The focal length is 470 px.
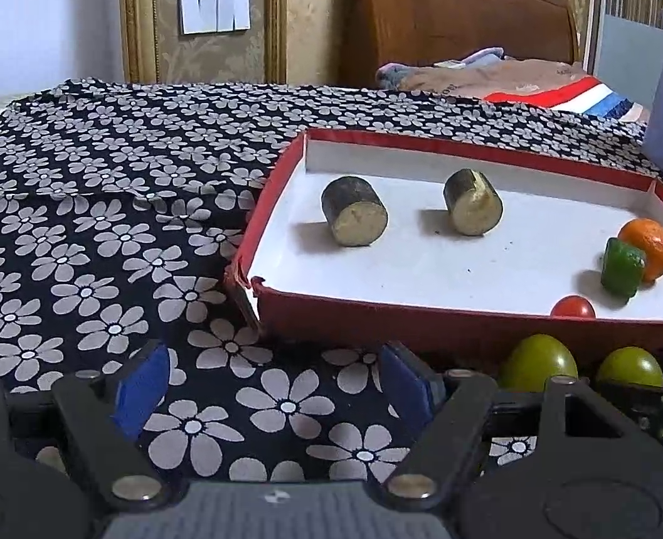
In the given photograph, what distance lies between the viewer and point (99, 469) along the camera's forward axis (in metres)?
0.06

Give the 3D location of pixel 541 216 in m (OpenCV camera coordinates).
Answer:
(0.160, -0.037, 0.330)

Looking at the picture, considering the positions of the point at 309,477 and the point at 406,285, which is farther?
the point at 406,285

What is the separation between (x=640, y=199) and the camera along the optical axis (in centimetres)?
34.9

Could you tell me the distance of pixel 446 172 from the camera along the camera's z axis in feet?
1.17

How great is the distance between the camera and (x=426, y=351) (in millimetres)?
207

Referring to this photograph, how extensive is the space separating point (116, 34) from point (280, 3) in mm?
408

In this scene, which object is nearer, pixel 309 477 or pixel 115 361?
pixel 309 477

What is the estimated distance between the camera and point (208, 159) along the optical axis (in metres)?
0.39

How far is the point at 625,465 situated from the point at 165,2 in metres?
1.03

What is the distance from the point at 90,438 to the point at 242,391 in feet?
0.39

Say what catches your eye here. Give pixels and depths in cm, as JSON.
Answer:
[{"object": "shallow red cardboard tray", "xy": [498, 317], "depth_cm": 18.6}]

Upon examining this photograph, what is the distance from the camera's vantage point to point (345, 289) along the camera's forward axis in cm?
24.7

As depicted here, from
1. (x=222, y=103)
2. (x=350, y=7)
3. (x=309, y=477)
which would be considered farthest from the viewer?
(x=350, y=7)

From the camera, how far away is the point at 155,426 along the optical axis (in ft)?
0.53

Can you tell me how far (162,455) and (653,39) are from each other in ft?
12.66

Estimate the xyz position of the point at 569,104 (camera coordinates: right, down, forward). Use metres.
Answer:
(0.824, -0.535, 1.376)

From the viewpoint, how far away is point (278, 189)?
0.927 feet
